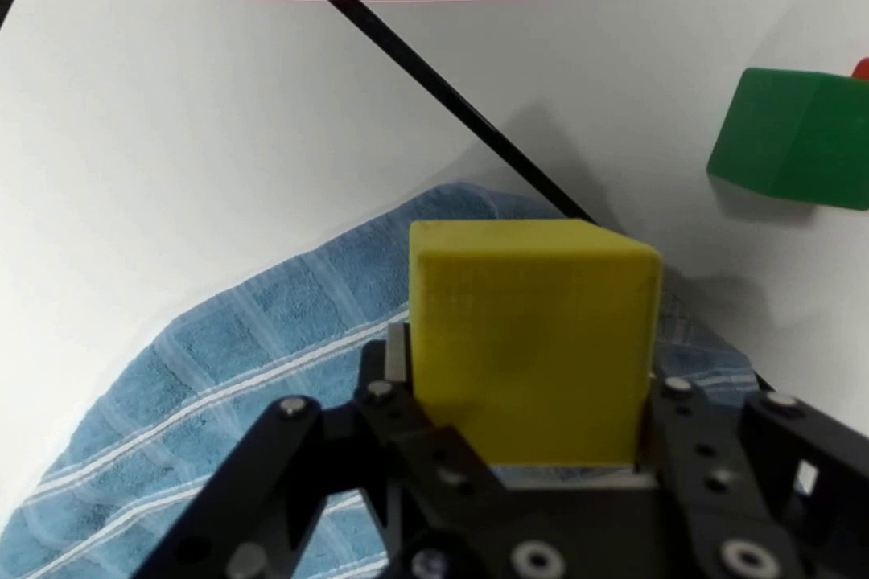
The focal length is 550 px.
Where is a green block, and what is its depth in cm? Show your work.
Position in the image: (806, 137)
Endpoints: (800, 200), (821, 73)
Span in pixels = √((821 − 800)² + (200 − 73)²) = 129 px
Real span ≈ 5.1 cm
Depth = focal length × real span / span in pixels = 550 × 5.1 / 129 = 21.7 cm
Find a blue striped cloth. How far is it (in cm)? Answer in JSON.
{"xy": [227, 385], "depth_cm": 32.8}
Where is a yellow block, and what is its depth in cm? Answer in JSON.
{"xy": [537, 346], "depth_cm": 12.1}
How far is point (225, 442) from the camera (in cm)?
34.6
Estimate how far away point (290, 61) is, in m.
0.258
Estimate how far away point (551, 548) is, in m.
0.072
